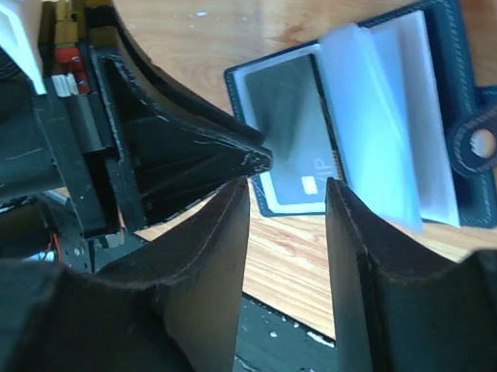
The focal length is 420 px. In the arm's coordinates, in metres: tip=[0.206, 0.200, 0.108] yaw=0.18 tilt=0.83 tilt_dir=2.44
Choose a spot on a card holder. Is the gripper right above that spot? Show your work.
Card holder: at (366, 104)
Spot straight below the gripper: (359, 142)
Gap right in the image ≈ 0.005 m
Gap up in the image ≈ 0.020 m
Image right, in the arm's axes = (cos(yaw), sin(yaw)) = (cos(0.18), sin(0.18)) = (0.984, 0.179)
Image up, in the arm's axes = (-sin(yaw), cos(yaw)) = (-0.179, 0.984)
Move = gap right · image right + gap up · image up = 0.005 · (0.984, 0.179) + 0.020 · (-0.179, 0.984) = (0.001, 0.021) m
Goal = tip + move = (0.206, 0.200) + (0.001, 0.021) = (0.207, 0.221) m
Length of the move = √(0.001² + 0.021²) = 0.021 m
Lined up (within 0.02 m)? 0.021 ≥ 0.02, so no
